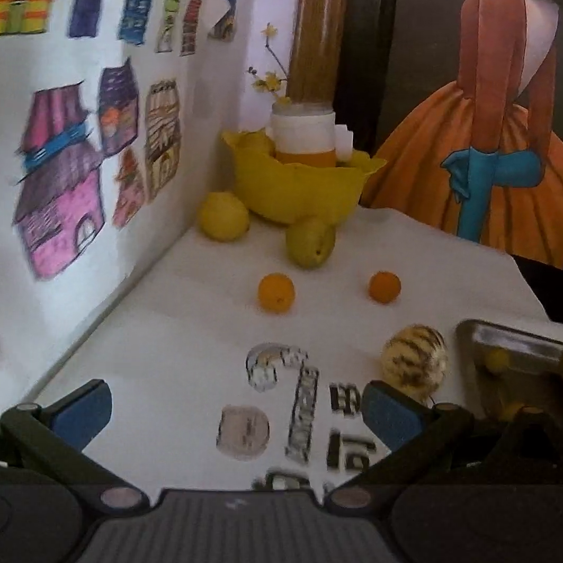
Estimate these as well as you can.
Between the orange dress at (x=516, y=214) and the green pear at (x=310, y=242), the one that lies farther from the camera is the orange dress.
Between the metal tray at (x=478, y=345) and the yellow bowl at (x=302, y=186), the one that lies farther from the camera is the yellow bowl.
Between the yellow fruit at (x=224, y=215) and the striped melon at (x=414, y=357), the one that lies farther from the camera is the yellow fruit.
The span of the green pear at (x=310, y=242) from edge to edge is 5 cm.
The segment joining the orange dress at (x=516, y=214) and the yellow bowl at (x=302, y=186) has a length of 65 cm.
